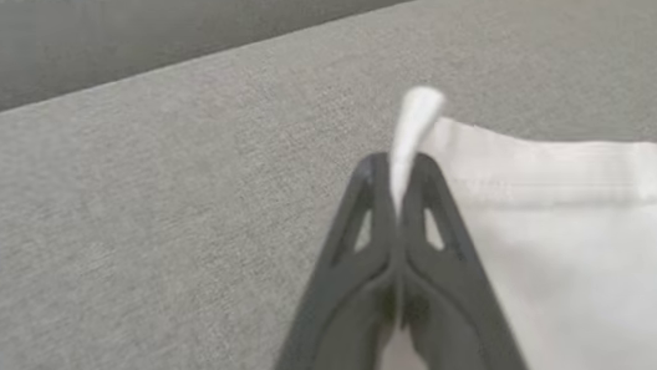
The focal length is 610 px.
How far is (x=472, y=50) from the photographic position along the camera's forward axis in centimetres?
28.7

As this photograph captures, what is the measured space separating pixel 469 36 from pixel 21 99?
249 mm

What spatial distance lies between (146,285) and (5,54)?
0.210 meters

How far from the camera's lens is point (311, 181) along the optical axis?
22.9 centimetres

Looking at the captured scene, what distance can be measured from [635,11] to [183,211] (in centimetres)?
26.5

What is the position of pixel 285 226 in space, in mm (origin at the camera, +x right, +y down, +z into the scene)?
(-14, 14, 216)

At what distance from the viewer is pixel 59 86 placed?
1.177 ft

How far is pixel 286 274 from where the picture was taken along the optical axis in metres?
0.205

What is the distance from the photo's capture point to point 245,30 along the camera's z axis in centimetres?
39.9

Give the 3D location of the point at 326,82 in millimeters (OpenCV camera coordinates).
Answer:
(-1, -45, 266)

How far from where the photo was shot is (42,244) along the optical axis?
0.209 meters

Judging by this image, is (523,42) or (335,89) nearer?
(335,89)

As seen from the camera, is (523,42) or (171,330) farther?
(523,42)

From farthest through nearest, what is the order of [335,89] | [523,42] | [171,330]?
[523,42] > [335,89] > [171,330]

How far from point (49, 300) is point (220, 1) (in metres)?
0.242

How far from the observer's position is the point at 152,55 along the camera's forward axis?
0.377 meters

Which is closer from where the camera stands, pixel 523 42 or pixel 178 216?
pixel 178 216

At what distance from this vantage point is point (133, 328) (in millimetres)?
192

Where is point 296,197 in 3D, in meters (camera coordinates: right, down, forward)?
(-0.011, 0.004, 0.224)

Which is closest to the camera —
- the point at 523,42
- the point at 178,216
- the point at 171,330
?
the point at 171,330

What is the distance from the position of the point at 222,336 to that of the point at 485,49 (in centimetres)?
18.2

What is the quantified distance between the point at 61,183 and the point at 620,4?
0.296m

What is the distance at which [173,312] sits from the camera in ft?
0.644
